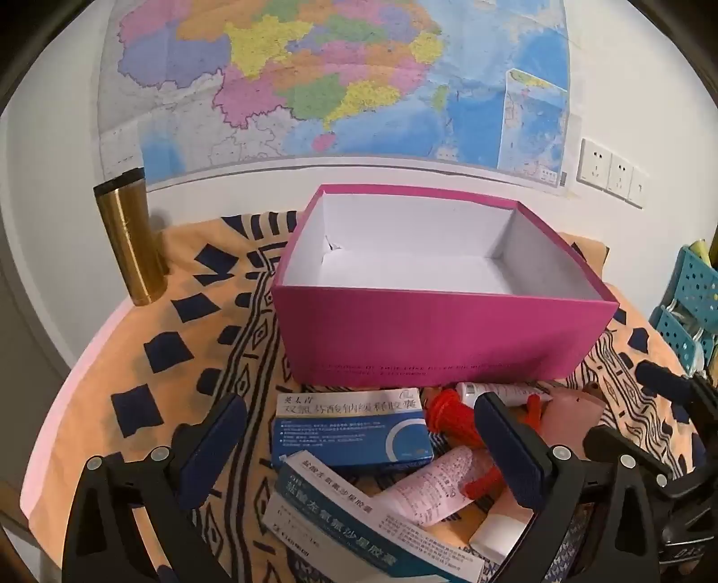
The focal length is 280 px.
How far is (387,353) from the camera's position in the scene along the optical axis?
0.661ft

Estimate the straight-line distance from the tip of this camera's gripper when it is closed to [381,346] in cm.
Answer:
6.9

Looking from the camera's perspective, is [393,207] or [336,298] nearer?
[336,298]

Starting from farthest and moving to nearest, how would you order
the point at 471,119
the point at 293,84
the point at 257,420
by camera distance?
1. the point at 471,119
2. the point at 293,84
3. the point at 257,420

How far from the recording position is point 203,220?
42.3 centimetres

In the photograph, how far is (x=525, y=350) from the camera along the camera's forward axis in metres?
0.200

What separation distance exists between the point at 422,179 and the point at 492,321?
29.7 centimetres

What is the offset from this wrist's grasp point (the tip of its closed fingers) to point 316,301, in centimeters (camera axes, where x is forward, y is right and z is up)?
(4.0, -2.7, 4.4)

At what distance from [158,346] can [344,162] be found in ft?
1.172

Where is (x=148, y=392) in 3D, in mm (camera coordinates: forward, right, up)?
(209, -211, -76)

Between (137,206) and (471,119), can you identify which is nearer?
(137,206)

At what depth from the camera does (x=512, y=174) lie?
362 millimetres

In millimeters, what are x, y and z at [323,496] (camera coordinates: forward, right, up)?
(113, -18, -88)

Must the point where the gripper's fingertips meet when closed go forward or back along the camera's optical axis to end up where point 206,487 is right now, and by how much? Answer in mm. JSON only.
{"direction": "back", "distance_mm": 66}

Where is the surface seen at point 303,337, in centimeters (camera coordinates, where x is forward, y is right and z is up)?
(19.4, -4.1, -1.6)

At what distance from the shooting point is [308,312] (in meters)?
0.177

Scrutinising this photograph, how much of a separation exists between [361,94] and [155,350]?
429mm

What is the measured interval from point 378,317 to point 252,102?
386 mm

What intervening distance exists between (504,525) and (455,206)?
0.370 m

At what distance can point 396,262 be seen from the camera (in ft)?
1.269

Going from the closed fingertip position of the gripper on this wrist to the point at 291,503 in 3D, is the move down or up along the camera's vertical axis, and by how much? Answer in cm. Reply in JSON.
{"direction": "down", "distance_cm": 6.7}

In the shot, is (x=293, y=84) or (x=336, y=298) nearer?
(x=336, y=298)

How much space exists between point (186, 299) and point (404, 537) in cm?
37.1

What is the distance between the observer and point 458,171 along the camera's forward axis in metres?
0.369

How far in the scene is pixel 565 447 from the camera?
6.3 cm

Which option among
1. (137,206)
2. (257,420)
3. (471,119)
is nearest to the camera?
(257,420)

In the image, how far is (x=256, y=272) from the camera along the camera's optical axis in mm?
386
